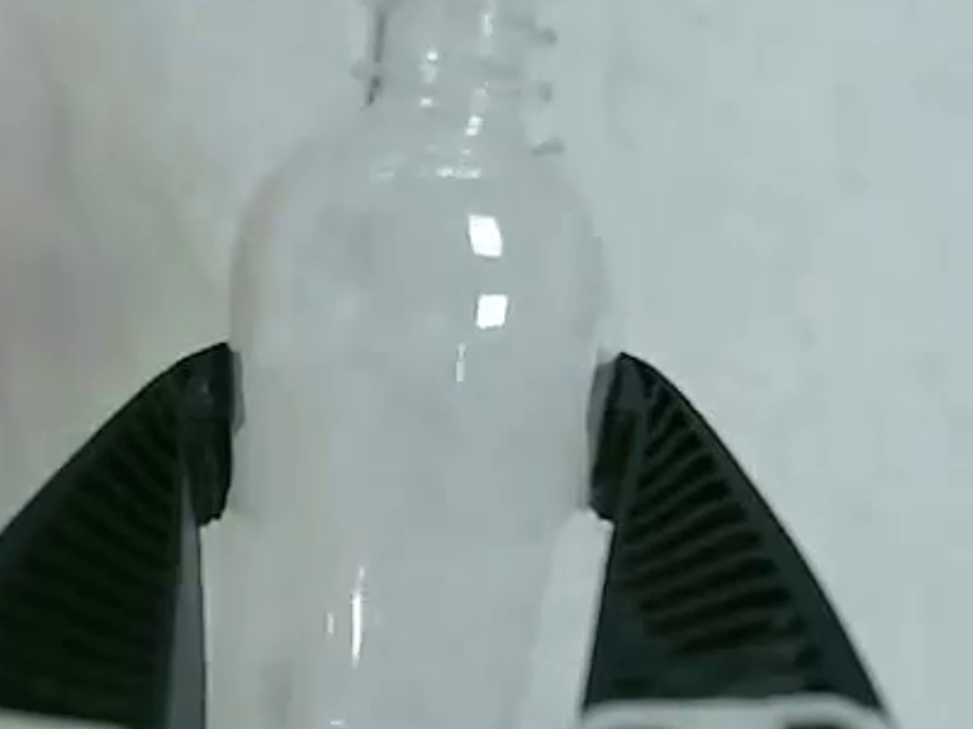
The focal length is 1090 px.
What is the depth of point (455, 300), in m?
0.138
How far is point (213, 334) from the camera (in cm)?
23.2
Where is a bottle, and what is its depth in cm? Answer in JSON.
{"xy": [416, 310], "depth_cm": 13.7}
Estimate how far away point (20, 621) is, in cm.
9.1
